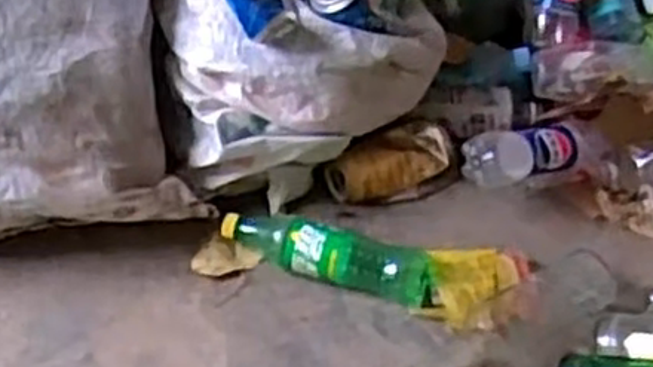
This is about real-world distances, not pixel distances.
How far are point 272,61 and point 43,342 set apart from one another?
0.39m

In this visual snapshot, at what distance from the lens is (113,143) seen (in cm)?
106.9

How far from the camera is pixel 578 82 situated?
4.019ft

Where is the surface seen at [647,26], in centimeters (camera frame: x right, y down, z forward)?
(40.9, -20.2, 131.0)

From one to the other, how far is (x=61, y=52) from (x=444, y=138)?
47.0 cm

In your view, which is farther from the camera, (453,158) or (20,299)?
(453,158)

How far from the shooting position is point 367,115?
1.16 metres

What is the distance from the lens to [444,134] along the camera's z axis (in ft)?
4.08

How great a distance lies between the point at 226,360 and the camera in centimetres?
104.8

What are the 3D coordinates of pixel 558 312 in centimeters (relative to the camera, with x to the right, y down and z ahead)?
(24.1, 13.4, 108.2)

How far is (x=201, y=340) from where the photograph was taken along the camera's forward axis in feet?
3.49

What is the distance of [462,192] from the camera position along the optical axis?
121.6cm

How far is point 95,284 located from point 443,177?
42.5cm

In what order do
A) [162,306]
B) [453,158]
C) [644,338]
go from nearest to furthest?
[644,338] < [162,306] < [453,158]

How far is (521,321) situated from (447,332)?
0.267ft

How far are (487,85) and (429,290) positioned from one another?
0.33 m

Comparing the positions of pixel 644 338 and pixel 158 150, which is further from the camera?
pixel 158 150

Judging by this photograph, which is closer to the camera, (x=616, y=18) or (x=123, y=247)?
(x=123, y=247)

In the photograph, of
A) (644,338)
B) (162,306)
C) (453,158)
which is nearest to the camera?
(644,338)

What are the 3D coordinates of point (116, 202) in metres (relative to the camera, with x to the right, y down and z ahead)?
(-0.224, 0.021, 1.070)

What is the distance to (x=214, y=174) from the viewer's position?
45.10 inches

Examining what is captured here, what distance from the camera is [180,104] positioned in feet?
3.84

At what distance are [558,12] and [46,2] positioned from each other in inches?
24.99
